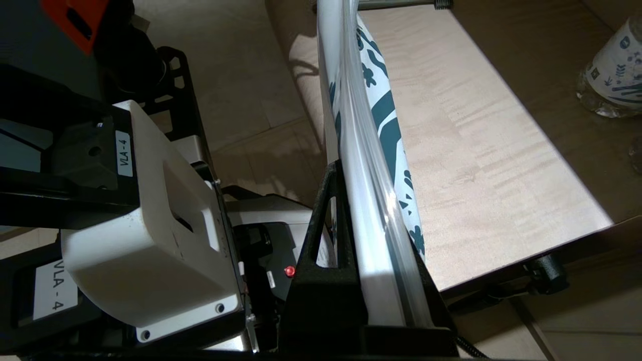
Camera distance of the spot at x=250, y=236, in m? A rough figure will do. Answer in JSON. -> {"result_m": 0.86}
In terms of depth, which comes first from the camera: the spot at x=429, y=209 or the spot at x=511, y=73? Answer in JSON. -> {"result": "spot at x=429, y=209"}
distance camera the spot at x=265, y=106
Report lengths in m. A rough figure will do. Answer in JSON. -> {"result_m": 1.32}
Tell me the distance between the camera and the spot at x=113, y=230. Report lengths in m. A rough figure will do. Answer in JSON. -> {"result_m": 0.22}
